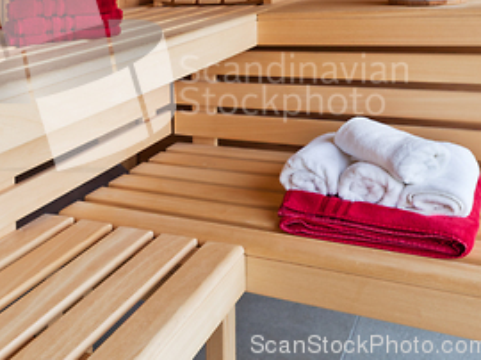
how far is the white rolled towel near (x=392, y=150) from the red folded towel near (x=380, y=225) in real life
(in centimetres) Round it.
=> 21 cm
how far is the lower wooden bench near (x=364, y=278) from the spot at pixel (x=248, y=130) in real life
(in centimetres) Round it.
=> 95 cm
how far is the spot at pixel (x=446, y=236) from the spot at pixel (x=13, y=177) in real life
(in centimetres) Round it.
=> 103 cm
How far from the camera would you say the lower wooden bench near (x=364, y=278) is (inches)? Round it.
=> 77 in
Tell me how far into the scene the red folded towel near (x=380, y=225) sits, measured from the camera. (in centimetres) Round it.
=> 202 cm
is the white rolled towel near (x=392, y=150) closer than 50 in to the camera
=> no
